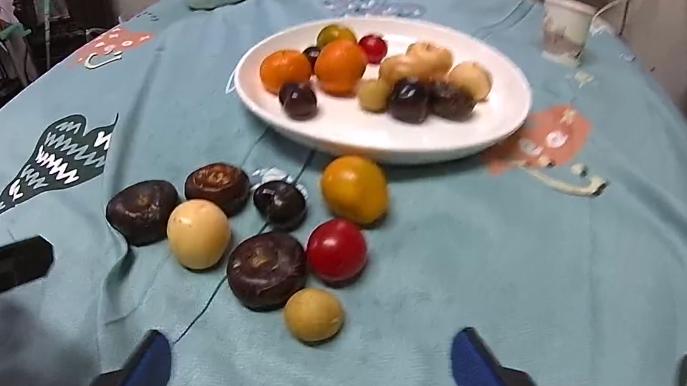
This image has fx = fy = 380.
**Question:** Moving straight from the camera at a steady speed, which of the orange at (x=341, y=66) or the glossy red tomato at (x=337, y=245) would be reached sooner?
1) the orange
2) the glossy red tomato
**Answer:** 2)

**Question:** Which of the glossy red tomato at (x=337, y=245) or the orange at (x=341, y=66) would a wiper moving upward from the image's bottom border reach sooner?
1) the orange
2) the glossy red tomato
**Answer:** 2)

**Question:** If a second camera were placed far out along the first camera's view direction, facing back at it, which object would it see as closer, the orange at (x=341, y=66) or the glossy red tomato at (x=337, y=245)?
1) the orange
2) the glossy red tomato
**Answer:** 1)

